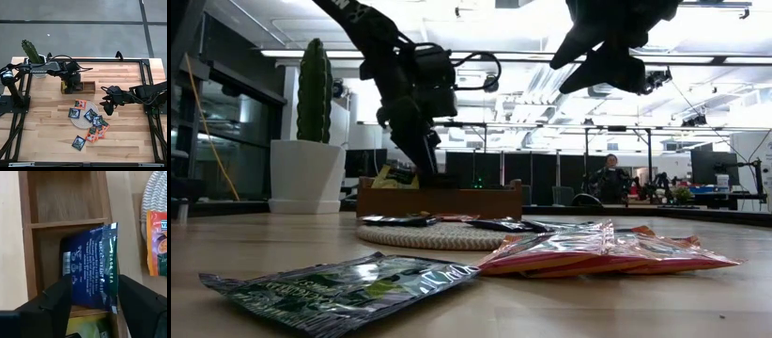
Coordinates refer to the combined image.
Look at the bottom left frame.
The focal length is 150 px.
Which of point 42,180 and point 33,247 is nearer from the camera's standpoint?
point 33,247

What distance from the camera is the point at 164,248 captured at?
0.559ft

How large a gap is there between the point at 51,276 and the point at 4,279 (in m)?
0.052

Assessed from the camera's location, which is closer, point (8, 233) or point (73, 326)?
point (73, 326)

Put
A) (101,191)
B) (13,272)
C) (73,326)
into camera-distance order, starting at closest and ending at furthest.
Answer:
(73,326) → (101,191) → (13,272)

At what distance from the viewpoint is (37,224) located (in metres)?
0.127

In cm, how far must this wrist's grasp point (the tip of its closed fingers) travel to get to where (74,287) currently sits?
3.7

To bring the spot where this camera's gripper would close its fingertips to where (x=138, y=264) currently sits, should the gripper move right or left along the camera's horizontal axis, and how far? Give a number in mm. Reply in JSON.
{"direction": "right", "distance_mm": 56}

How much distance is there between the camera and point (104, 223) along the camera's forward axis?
0.133m

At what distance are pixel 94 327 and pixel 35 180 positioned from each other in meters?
0.160

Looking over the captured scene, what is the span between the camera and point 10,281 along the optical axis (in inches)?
6.56

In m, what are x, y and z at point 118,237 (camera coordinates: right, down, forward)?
(0.042, -0.021, 0.182)

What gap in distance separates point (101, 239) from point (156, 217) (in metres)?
0.095

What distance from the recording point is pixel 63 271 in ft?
0.502

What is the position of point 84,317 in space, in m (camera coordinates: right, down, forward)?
(0.001, 0.052, 0.124)

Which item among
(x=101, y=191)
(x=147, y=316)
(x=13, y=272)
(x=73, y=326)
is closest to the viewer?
(x=147, y=316)

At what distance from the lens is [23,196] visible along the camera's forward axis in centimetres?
12.9

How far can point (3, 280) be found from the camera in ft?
0.545

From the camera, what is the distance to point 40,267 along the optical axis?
6.28 inches

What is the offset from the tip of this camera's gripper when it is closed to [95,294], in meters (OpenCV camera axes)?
(-0.001, 0.012, 0.013)

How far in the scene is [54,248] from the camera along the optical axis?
167mm

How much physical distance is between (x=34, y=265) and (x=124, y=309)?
0.255 ft

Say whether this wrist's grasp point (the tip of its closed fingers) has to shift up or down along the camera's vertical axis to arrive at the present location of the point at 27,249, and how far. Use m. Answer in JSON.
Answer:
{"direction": "up", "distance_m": 0.024}

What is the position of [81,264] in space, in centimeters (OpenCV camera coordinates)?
(-0.2, 0.9, 13.6)

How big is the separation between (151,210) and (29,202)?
0.461 ft

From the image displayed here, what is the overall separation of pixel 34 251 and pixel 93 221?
57mm
